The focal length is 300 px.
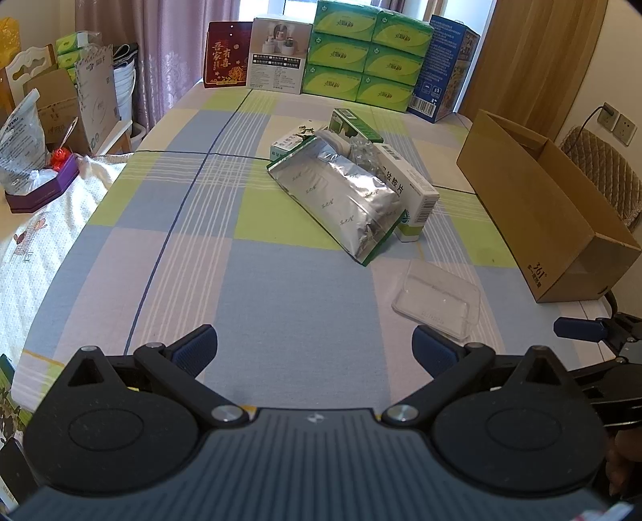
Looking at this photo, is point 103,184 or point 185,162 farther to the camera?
point 103,184

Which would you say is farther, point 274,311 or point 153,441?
point 274,311

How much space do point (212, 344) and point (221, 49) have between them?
66.2cm

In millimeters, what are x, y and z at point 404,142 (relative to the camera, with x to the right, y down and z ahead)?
(180, -227, 555)

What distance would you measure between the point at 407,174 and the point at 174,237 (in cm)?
26.9

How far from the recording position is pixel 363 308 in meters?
0.28

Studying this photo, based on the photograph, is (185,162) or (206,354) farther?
(185,162)

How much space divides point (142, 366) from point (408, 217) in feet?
1.01

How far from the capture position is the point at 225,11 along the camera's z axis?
109.3cm

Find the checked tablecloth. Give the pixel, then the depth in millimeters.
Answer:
(281, 289), 279 millimeters

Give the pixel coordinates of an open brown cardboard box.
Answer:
(542,209)

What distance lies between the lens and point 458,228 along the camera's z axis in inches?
15.67

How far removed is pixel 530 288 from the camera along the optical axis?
1.099ft

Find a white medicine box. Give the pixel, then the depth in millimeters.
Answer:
[413, 188], 313 millimeters

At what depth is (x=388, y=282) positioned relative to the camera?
12.06 inches

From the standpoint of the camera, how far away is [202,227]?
1.038ft

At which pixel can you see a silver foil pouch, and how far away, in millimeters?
[341,192], 324 millimeters

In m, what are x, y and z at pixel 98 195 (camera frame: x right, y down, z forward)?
(-0.627, -0.173, 0.692)

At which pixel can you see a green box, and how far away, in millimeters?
[353,124], 434 millimeters

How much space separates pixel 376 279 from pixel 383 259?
3.3 centimetres

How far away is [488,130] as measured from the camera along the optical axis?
42.4 cm

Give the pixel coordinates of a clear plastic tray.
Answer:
[437, 307]

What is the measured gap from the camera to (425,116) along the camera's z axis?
0.67 metres
